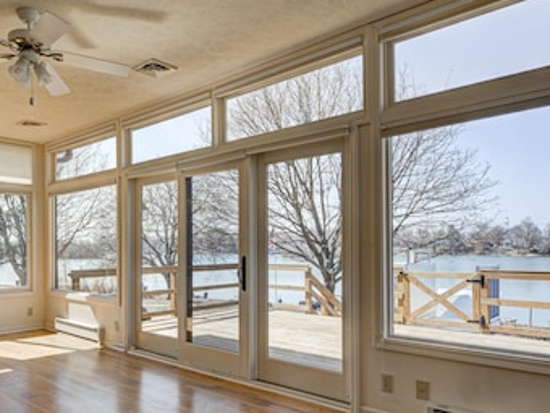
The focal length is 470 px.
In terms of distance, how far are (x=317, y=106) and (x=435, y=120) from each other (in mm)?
1001

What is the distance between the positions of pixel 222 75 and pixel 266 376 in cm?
287

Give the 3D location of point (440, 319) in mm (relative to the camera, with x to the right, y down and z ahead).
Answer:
(1137, 806, 3438)

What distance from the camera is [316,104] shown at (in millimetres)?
4128

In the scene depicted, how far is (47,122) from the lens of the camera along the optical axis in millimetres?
5795

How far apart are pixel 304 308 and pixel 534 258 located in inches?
67.4

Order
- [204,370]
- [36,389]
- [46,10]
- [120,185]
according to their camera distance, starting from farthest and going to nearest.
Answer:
[120,185] > [204,370] > [36,389] > [46,10]

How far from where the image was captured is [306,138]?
4.05 m

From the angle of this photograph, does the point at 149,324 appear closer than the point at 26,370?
No

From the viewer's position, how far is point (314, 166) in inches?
163

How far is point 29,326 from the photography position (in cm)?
655

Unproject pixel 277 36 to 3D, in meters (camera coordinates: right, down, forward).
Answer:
(-0.01, -1.33, 3.89)

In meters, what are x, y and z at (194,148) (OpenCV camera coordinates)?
(-0.86, -0.60, 4.94)

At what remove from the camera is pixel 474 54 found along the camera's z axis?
342cm

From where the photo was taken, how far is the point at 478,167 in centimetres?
343

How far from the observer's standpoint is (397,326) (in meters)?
3.56

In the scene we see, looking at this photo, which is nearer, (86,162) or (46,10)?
(46,10)

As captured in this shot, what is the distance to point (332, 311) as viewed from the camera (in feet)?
12.8

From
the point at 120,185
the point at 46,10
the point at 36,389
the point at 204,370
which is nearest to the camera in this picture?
the point at 46,10

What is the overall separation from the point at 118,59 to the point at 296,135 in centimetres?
169

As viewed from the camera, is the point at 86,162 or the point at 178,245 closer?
the point at 178,245

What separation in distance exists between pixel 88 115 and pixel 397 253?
159 inches

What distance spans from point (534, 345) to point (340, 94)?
2.25 meters
